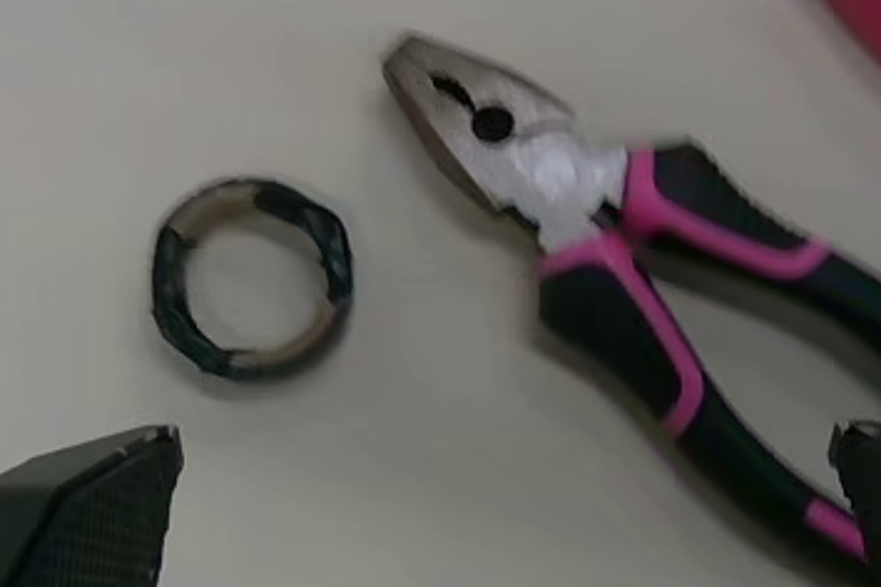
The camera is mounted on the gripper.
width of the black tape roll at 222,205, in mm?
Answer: About 43 mm.
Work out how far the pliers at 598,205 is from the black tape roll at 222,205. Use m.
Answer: About 0.081 m.
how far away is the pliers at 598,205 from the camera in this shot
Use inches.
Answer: About 8.0 in.
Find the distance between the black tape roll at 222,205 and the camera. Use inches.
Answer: About 8.4 in.
